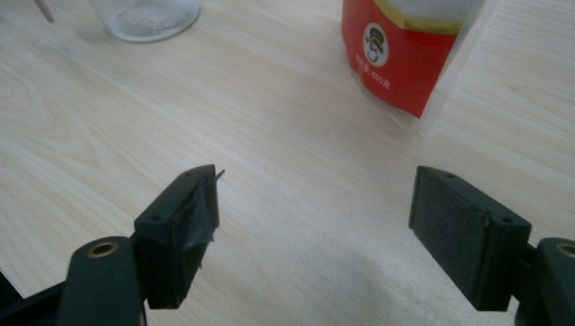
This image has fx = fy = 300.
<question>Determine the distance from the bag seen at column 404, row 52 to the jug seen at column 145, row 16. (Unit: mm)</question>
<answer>Around 207 millimetres</answer>
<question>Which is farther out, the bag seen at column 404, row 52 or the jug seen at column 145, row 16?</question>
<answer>The jug</answer>
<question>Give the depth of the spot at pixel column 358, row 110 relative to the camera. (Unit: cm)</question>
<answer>Around 18.3 centimetres</answer>
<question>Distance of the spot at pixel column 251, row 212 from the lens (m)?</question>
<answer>Around 0.149 metres</answer>
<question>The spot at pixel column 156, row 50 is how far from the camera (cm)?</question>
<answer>Around 22.6 centimetres</answer>
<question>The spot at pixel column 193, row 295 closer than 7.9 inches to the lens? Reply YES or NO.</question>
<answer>YES</answer>
